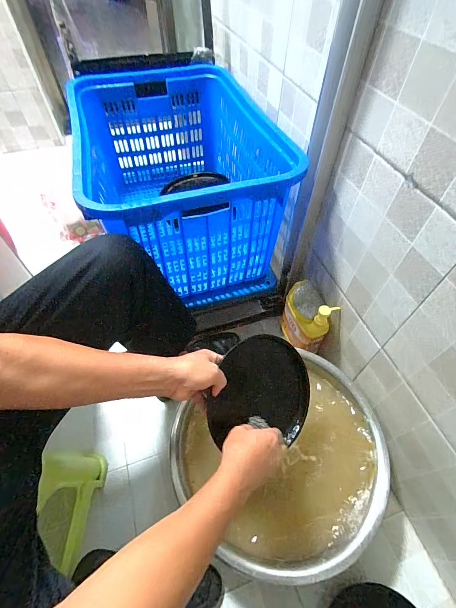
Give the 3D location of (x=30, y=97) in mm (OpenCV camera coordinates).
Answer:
(-921, -965, 1415)

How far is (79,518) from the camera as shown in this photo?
24.22 inches

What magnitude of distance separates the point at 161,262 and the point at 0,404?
401 millimetres

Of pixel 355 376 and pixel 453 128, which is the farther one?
pixel 355 376

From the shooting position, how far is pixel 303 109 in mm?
689

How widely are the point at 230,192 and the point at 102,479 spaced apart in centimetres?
71.4

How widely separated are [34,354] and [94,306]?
0.550ft

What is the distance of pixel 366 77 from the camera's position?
0.489m

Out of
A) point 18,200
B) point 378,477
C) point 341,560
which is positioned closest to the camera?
point 341,560

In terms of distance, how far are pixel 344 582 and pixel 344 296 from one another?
0.592m

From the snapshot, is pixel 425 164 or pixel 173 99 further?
pixel 173 99

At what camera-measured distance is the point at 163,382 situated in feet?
1.497

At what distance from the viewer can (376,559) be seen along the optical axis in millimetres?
639

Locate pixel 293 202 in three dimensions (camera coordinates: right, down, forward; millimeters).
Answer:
(172, -268, 801)

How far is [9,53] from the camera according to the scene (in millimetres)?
1261

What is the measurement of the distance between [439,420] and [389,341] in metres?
0.155

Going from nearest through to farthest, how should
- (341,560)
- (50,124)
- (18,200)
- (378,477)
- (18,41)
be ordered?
(341,560), (378,477), (18,41), (50,124), (18,200)

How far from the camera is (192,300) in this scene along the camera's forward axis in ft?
2.722

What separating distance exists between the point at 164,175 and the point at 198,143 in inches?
6.92

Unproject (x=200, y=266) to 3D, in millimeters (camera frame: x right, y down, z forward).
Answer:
(-67, -91, 739)

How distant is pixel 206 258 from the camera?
71.8cm

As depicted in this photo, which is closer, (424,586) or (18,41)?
(424,586)

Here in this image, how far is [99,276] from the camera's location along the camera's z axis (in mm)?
522
